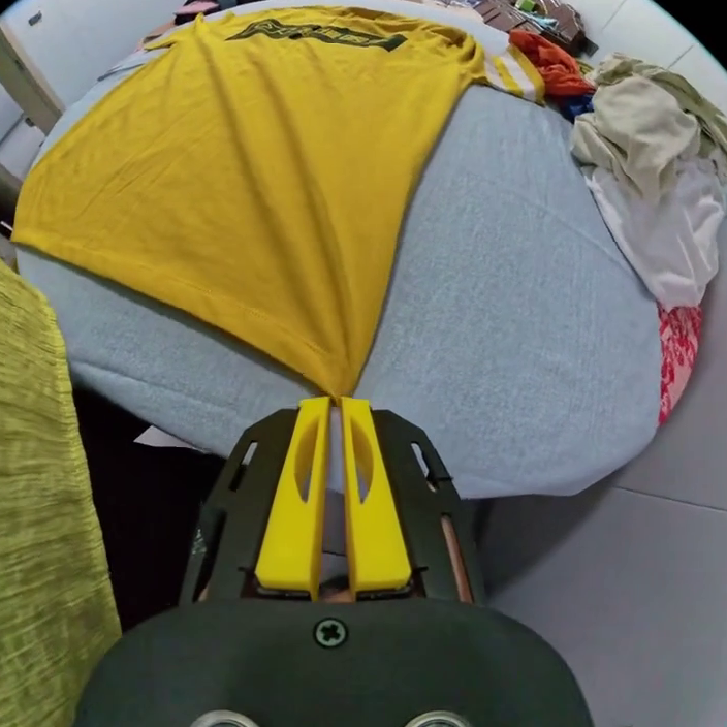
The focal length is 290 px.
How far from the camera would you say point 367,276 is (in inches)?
8.43

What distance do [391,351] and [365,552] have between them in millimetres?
168

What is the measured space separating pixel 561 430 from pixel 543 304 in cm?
11.8

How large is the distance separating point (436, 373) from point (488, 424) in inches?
2.33

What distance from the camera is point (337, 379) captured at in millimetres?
196

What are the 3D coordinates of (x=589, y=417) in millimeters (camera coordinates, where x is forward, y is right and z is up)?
(232, 224, -42)

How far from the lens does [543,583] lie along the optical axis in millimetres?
590

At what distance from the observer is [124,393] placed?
18.3cm

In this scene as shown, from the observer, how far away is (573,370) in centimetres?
23.9

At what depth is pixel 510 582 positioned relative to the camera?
71.2 centimetres

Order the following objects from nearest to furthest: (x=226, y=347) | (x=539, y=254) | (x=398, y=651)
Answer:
(x=398, y=651)
(x=226, y=347)
(x=539, y=254)

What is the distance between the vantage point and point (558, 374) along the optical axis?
9.24 inches

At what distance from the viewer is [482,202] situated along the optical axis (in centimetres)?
26.4

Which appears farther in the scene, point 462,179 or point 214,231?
point 462,179

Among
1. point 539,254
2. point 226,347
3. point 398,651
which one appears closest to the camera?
point 398,651

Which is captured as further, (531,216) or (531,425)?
(531,216)

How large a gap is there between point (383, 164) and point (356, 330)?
180 millimetres

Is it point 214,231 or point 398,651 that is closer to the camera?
point 398,651

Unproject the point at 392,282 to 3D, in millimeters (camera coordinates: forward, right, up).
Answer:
(229, 24, 65)

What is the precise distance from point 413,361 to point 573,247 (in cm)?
25.5

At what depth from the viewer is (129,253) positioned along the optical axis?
0.21 metres

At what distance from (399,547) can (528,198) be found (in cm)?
37.1

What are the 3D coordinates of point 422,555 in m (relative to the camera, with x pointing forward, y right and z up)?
(0.058, 0.015, -0.045)
